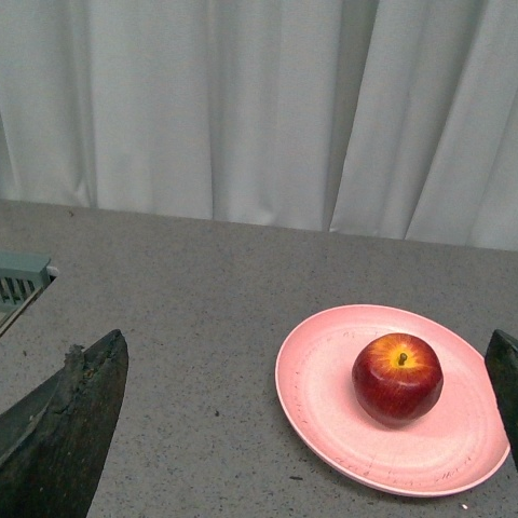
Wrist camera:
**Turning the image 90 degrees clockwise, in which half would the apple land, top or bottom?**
Bottom.

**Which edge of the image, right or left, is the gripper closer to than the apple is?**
Left.

